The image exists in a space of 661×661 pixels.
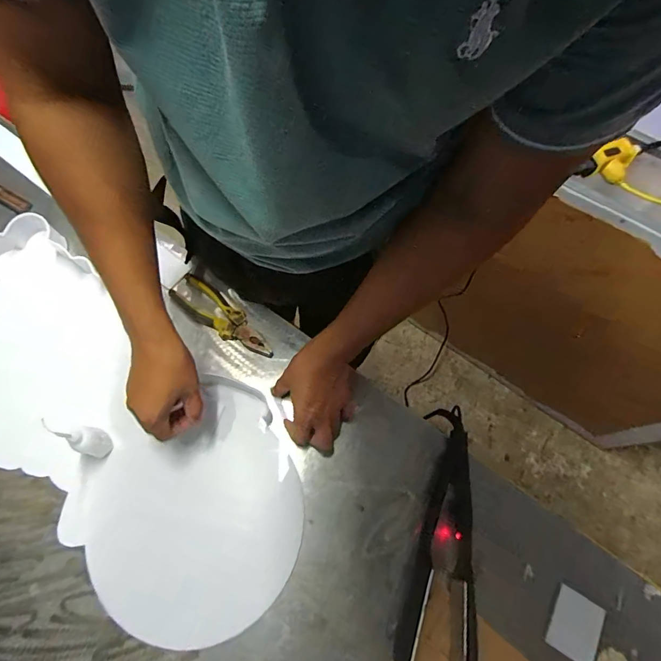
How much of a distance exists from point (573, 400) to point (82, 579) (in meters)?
1.365

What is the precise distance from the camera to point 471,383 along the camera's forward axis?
143.9 cm

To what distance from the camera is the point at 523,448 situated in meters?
1.393

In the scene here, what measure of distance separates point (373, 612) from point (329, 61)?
22.66 inches

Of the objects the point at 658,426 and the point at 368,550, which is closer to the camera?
the point at 368,550

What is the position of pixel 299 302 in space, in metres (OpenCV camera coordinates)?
(-0.066, -0.060, 0.801)

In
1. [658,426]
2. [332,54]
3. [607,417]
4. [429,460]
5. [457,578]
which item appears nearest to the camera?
[332,54]

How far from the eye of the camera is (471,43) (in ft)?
0.626

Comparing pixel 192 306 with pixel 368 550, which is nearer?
pixel 368 550

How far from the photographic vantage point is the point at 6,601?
48.7cm

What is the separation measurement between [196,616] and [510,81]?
616 millimetres

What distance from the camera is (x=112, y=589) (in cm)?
50.1

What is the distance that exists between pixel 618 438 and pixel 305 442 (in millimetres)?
1164

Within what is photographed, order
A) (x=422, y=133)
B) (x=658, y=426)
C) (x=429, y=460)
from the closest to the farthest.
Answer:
(x=422, y=133)
(x=429, y=460)
(x=658, y=426)

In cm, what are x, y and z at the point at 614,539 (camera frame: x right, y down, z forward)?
(82.8, 60.7, 132.2)

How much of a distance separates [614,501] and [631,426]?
0.309m

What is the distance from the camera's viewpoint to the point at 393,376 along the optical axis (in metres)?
1.439

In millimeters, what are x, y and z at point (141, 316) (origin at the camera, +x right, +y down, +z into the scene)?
(-197, -16, 399)

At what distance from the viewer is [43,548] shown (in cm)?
51.0

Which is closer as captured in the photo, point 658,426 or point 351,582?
point 351,582

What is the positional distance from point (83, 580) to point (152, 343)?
330mm

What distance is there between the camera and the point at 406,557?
53.5cm

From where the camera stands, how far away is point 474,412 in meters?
1.403
